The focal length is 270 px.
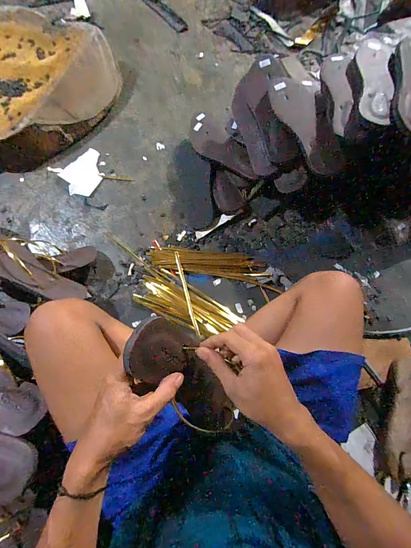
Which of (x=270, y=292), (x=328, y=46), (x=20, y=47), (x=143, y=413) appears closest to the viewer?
(x=143, y=413)

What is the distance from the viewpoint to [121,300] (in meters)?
0.64

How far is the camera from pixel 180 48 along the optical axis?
88.7 cm

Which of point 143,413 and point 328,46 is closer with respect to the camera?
point 143,413

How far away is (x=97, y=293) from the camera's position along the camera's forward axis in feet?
2.09

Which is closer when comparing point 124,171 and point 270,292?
point 270,292

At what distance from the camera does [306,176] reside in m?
0.62

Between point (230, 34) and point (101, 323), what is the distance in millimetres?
1005

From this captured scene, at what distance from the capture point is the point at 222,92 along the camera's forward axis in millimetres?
833

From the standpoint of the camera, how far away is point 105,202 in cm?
70.7

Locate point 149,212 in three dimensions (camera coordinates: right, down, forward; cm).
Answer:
(-14.8, -16.3, 71.0)

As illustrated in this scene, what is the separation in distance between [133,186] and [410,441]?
83.7 centimetres

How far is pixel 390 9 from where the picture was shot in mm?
898

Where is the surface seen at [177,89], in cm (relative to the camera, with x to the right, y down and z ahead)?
(-9.0, -59.0, 86.2)

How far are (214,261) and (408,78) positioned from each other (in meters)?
0.53

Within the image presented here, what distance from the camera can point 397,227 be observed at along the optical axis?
0.68 m

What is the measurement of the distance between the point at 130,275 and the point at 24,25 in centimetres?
83.5

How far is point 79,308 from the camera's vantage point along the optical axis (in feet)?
1.45

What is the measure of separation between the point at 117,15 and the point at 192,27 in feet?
0.81

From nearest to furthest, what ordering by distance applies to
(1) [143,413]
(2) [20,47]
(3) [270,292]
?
(1) [143,413]
(3) [270,292]
(2) [20,47]

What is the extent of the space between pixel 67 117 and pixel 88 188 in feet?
0.64

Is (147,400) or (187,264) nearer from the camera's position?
(147,400)

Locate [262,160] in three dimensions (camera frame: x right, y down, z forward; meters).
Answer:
(0.135, -0.270, 0.638)
